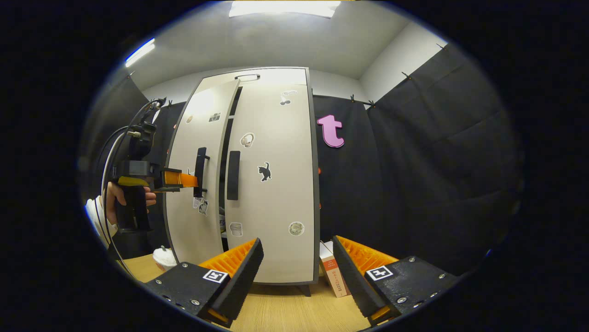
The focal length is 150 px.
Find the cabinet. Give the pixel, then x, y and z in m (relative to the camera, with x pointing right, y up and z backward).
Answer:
[257, 175], at (-0.105, -0.018, -0.405)

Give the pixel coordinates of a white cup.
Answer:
(164, 258)

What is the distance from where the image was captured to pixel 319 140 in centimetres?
96.8

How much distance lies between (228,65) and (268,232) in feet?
8.092

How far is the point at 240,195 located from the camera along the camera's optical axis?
1.274 ft

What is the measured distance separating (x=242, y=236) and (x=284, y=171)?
0.249m

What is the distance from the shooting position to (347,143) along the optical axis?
38.15 inches

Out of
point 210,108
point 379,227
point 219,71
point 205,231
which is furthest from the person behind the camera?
point 219,71

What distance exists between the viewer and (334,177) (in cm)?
90.6

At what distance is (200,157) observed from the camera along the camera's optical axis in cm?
34.3

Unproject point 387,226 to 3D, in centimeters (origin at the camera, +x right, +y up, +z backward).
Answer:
(61.0, -42.8, -77.2)

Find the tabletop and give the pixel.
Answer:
[285, 313]

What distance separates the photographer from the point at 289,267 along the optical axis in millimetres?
357

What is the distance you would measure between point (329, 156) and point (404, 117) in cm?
62.6

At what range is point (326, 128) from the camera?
3.238 ft

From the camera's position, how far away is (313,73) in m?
1.707

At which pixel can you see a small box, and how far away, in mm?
(332, 271), 380 mm

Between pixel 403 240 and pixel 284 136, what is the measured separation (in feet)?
3.073

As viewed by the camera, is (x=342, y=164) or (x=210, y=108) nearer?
(x=210, y=108)

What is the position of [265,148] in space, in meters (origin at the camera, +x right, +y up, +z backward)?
(-0.087, 0.072, -0.424)

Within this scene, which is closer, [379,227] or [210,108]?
[210,108]
